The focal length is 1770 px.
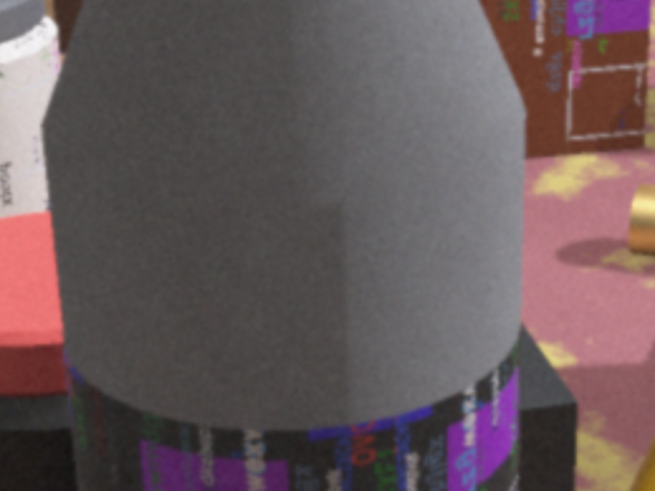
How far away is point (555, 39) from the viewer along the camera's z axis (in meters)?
0.743

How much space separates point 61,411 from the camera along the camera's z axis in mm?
360

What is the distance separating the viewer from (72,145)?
260 millimetres

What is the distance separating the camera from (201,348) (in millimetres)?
256

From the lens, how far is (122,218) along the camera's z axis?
25.3cm

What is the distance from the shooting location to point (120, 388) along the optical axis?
10.54 inches

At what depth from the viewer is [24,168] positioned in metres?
0.662

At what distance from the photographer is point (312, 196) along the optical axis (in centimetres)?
24.5
